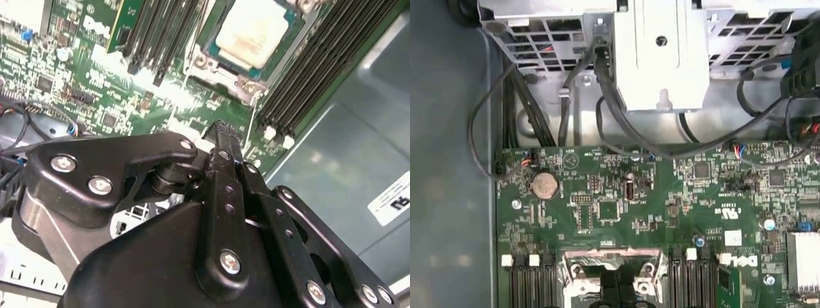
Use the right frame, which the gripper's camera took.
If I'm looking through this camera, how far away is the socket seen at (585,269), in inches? 9.0 in
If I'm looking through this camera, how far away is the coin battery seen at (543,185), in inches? 9.0 in
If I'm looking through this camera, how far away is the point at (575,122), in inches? 9.9 in
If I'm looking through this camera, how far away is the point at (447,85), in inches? 6.7 in
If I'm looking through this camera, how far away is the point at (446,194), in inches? 6.4 in
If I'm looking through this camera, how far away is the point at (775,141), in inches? 9.5 in
